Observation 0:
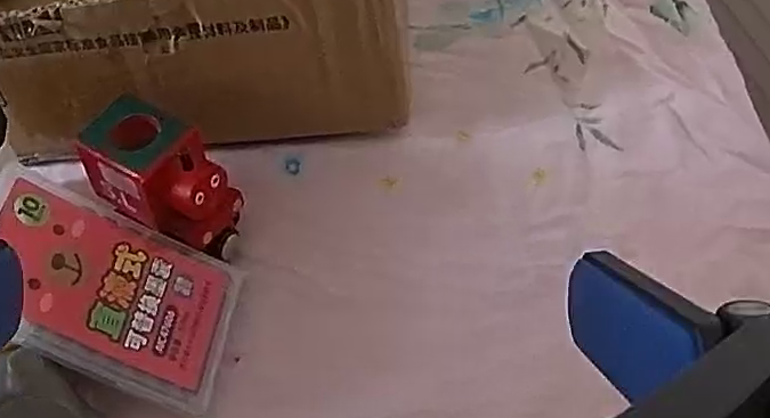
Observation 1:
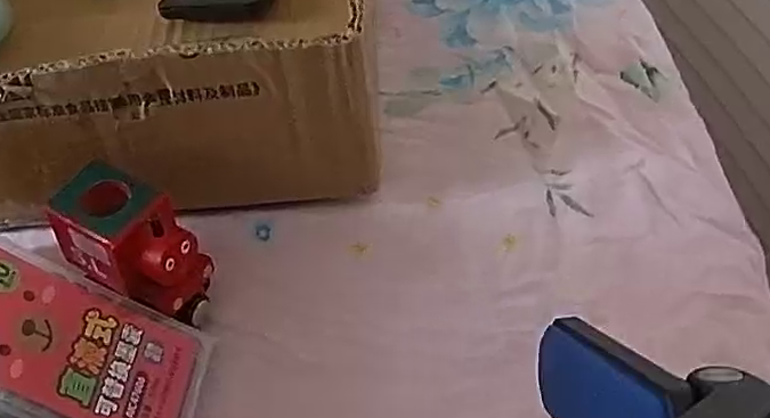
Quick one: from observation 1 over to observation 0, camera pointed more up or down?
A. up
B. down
B.
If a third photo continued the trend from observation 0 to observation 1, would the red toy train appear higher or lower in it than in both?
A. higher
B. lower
B.
